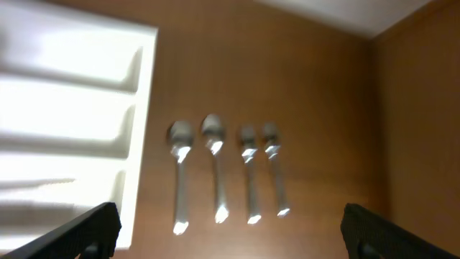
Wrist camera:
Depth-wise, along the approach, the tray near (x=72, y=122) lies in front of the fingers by 0.256 meters.
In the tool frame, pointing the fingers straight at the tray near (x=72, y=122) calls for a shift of 0.241 meters left and 0.069 meters down.
